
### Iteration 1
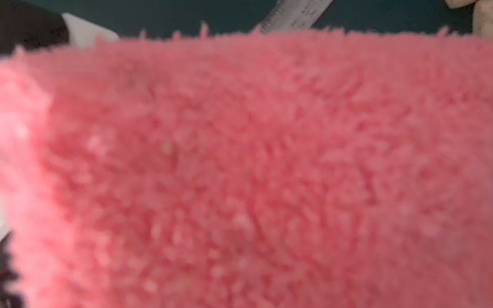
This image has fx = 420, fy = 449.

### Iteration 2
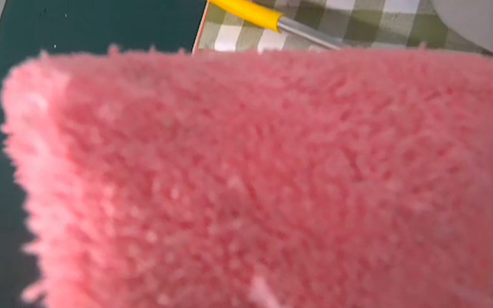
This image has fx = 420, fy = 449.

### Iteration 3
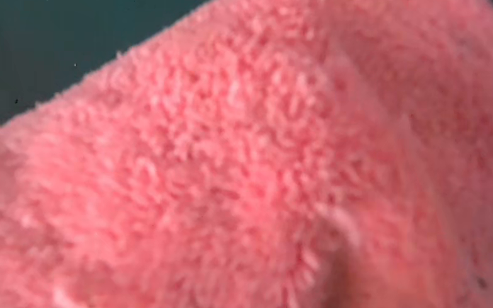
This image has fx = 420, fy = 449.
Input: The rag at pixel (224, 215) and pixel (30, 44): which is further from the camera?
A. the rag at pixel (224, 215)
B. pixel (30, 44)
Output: B
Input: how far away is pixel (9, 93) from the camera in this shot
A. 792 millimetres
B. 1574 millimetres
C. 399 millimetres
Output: C
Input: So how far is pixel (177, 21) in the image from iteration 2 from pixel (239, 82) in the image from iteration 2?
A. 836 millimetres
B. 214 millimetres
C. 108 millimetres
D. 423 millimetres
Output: D
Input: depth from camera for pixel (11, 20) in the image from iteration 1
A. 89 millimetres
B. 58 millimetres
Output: A
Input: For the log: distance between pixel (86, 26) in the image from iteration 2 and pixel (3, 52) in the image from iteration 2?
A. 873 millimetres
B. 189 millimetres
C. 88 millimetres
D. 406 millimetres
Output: B
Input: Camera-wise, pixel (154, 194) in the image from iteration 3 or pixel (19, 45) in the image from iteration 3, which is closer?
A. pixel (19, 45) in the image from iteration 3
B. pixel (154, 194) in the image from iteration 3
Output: B
